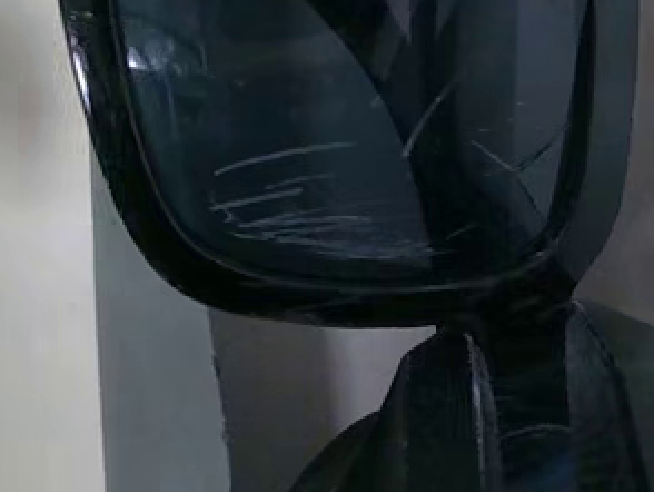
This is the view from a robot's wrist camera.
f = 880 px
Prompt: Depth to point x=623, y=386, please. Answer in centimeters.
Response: 7.1cm

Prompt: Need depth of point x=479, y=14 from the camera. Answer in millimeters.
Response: 91mm

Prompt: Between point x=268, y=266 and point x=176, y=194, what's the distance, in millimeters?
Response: 12mm

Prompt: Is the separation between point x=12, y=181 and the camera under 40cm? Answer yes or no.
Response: yes

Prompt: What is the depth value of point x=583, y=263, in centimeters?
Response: 10.0cm

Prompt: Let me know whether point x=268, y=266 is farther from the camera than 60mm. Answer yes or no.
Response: yes

